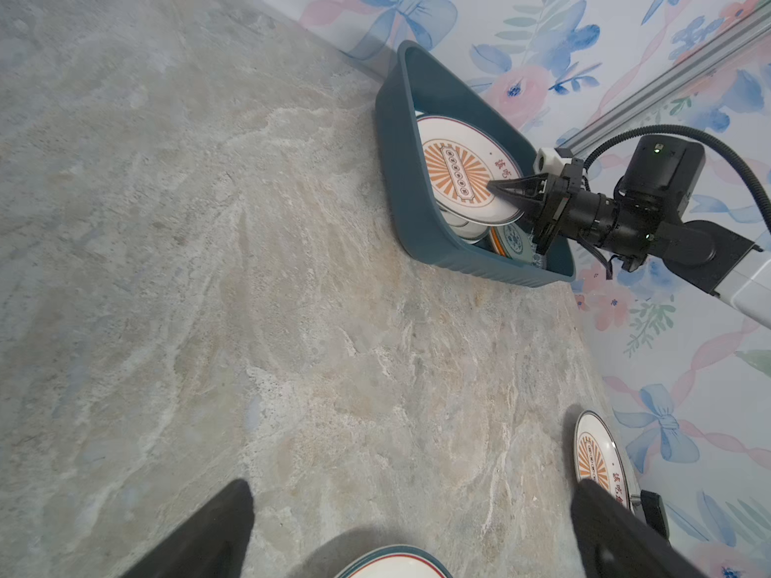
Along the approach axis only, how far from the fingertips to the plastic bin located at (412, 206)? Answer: 27.5 centimeters
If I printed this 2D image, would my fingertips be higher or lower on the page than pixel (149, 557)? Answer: higher
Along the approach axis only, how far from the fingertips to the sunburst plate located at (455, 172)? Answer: 40.0 centimeters
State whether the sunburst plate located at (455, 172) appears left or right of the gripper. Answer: right
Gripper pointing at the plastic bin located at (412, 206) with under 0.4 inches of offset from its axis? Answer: no
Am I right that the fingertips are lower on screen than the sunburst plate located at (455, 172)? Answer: yes
